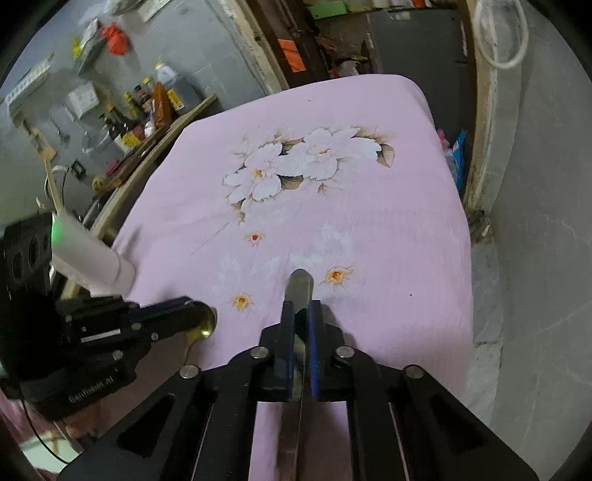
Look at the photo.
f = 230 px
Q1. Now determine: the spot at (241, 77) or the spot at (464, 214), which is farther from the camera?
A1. the spot at (241, 77)

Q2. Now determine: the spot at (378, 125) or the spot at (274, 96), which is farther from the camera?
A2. the spot at (274, 96)

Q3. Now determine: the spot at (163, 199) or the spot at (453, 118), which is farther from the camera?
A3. the spot at (453, 118)

